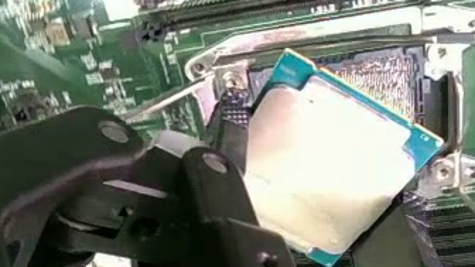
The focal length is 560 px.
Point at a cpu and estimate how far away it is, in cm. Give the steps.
Position in the image: (330, 151)
Edge pixels: (249, 119), (388, 205)
Span in pixels = sqrt((388 - 249)**2 + (205 - 119)**2) = 163 px
Physical span ~ 4.3 cm
Depth = focal length * physical span / span in pixels = 560 * 4.3 / 163 = 14.8 cm
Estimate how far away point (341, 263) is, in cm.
24.0
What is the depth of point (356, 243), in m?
0.158
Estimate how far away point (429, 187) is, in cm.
21.8
